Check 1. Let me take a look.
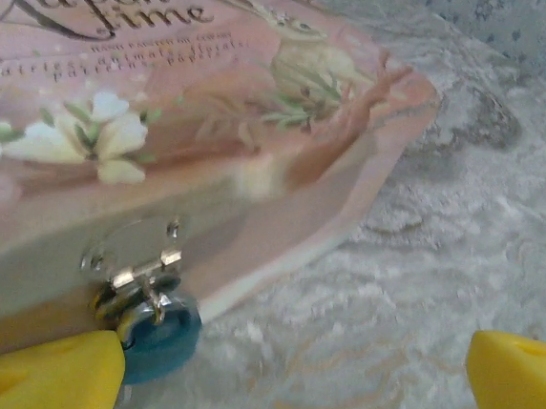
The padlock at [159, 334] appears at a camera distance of 0.097 metres.
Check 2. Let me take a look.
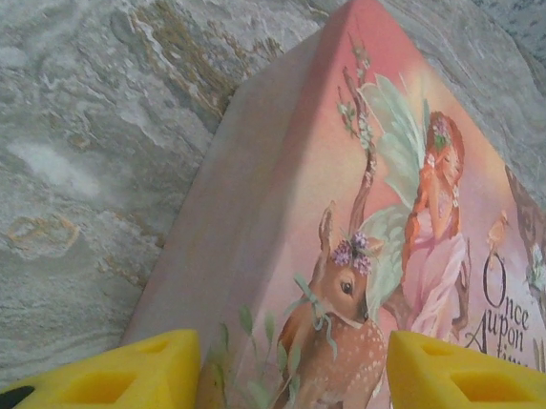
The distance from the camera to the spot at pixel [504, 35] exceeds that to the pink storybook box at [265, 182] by 0.371 metres.
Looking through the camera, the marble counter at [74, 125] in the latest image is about 0.154 metres away.
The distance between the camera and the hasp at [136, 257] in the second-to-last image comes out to 0.086 metres.
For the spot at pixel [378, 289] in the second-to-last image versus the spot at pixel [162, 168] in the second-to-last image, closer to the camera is the spot at pixel [162, 168] in the second-to-last image.
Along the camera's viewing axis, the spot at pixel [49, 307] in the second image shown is 0.138 metres out.
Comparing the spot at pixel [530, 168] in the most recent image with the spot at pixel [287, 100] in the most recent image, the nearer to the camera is the spot at pixel [287, 100] in the most recent image.
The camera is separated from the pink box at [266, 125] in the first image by 0.100 metres.
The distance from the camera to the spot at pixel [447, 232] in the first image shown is 0.213 metres.
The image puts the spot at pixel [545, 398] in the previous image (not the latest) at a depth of 0.065 metres.
